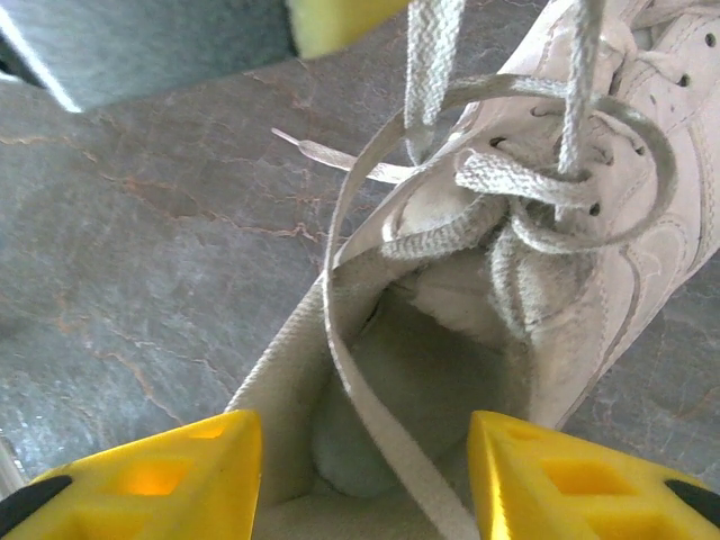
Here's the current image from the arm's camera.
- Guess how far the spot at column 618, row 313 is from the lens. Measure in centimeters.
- 11.0 cm
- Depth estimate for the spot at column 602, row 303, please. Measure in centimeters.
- 10.0 cm
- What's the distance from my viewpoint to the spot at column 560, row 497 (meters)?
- 0.060 m
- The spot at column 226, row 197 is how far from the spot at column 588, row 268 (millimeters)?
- 201 mm
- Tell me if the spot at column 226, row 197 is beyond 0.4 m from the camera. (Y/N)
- N
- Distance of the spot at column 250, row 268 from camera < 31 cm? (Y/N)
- Y
